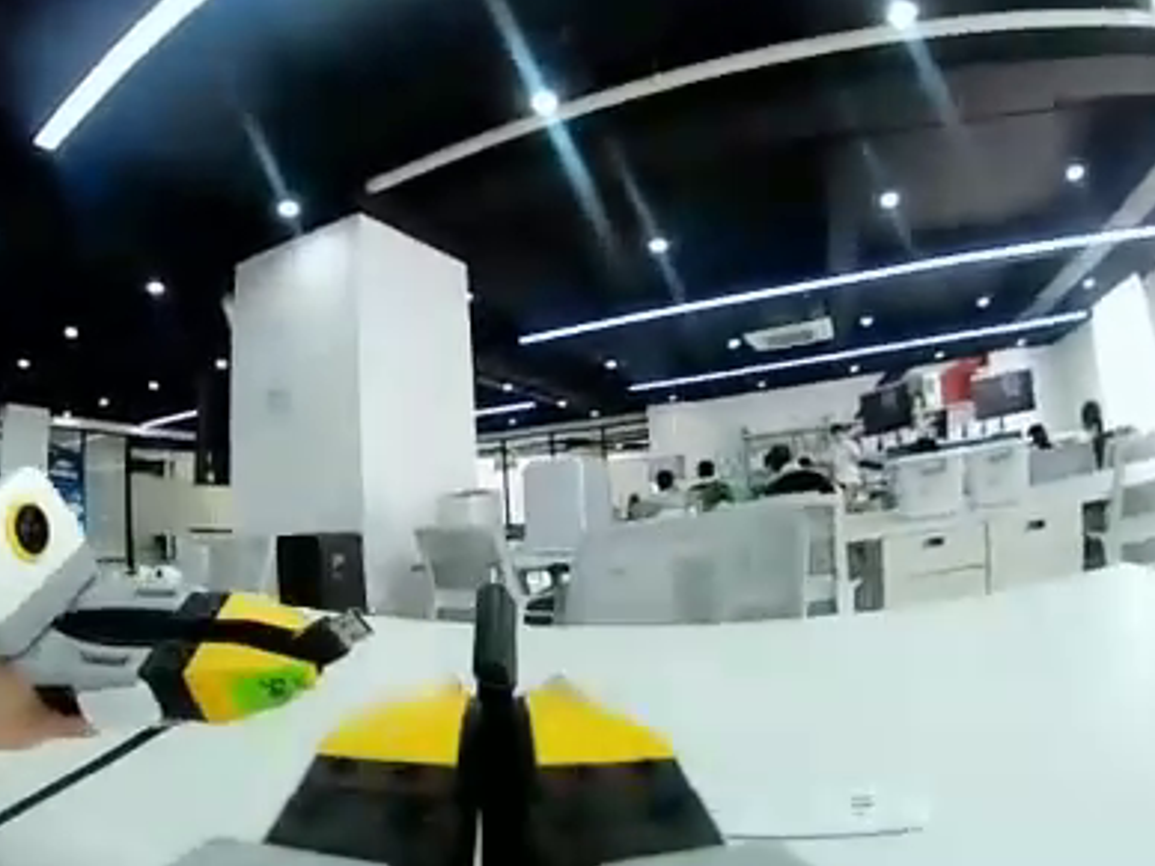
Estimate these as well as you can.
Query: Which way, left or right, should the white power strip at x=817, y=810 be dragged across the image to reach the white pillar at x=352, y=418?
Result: left
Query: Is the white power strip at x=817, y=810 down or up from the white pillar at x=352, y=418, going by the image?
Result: down
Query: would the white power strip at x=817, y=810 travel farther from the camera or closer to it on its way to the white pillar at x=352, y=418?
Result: farther
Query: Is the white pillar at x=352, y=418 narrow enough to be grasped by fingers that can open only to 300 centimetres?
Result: yes
